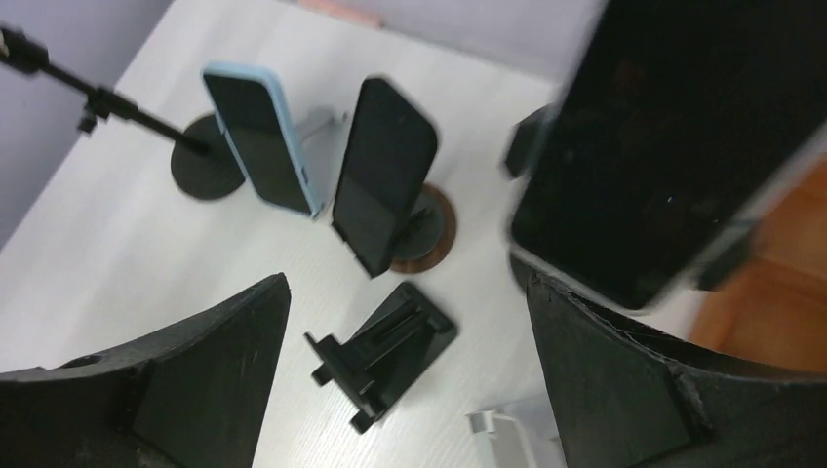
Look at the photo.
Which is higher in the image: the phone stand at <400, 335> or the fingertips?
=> the fingertips
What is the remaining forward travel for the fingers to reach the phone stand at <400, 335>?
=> 0.069 meters
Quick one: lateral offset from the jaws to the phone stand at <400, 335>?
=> 0.007 meters to the left
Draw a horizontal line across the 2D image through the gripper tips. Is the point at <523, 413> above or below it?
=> below
